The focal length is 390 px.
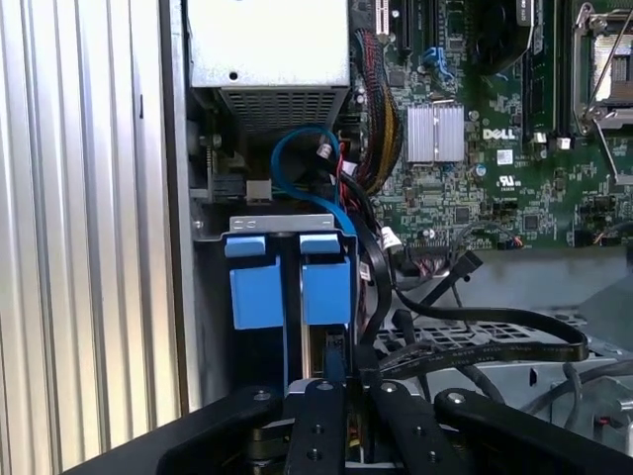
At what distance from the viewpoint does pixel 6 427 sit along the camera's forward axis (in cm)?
31.5

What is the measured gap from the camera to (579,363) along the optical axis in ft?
0.755

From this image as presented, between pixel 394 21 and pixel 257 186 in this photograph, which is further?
pixel 394 21

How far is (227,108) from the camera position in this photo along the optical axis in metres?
0.177

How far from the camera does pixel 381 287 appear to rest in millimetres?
201

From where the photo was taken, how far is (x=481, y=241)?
12.23 inches

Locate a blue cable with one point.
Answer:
[277,162]

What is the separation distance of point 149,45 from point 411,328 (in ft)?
0.946

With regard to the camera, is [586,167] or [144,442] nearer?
[144,442]

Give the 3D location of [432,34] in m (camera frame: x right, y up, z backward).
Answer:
(0.086, 0.154, -0.289)

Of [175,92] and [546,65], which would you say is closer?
[175,92]

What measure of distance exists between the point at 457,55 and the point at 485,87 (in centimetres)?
3.2

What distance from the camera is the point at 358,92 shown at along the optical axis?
281 millimetres

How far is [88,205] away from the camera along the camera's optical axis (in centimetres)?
30.7

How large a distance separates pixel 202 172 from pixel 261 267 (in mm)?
50

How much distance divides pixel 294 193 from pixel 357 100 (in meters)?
0.107

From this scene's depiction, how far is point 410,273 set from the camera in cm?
30.5

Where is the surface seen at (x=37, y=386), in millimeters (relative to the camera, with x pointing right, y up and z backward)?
(-228, -118, -314)
